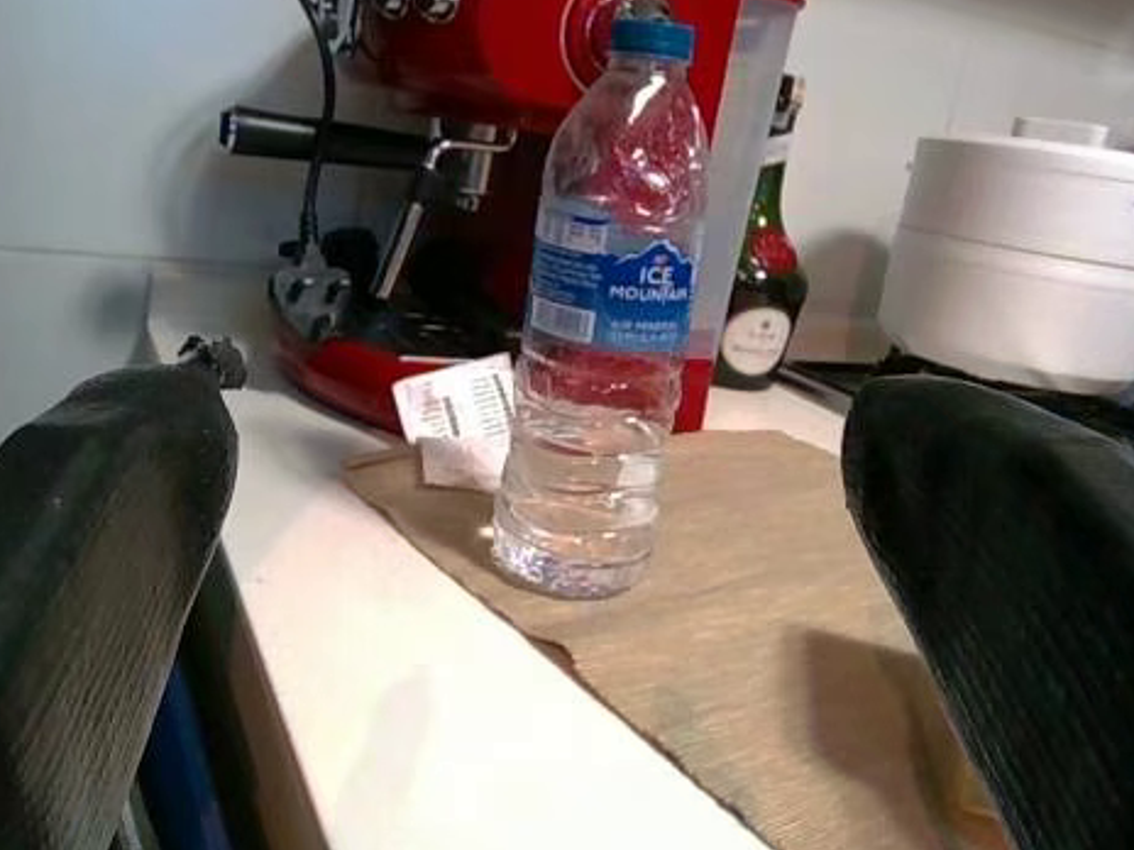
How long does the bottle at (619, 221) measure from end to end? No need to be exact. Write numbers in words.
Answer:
twenty-two centimetres
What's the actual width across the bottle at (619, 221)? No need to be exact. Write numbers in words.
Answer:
six centimetres
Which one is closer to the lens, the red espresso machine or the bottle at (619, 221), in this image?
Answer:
the bottle
